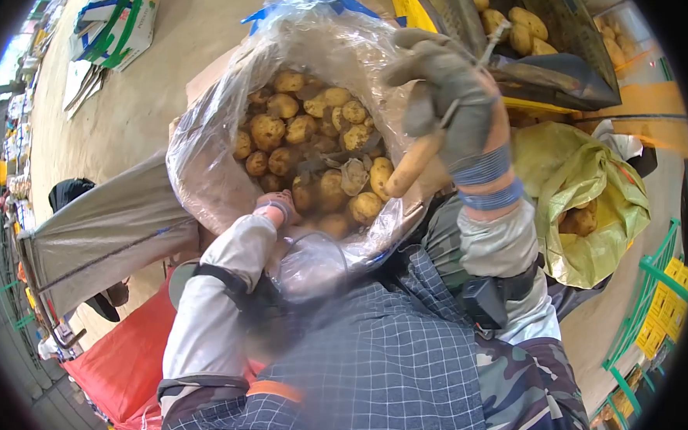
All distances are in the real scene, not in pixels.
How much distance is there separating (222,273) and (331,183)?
0.352 metres

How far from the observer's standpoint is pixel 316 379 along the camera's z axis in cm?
18.6

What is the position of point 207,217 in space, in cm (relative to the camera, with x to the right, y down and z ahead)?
(-26.0, 0.6, 40.3)

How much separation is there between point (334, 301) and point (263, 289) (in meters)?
0.136

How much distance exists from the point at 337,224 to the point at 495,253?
15.67 inches

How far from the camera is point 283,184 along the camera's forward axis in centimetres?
60.9

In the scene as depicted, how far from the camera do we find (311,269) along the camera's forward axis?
1.304 ft

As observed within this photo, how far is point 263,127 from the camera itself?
55.7 centimetres

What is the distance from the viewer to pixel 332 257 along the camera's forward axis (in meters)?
0.413

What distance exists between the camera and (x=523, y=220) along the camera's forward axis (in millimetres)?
170

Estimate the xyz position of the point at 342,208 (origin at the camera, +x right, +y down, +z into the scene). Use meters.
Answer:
(-0.003, -0.015, 0.580)

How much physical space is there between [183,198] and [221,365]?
0.332 m

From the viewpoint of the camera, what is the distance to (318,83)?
587mm

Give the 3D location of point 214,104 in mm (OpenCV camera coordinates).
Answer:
(-245, -211, 371)

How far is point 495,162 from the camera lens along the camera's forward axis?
0.482 feet

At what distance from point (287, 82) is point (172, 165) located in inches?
13.81

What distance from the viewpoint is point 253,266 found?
333 mm
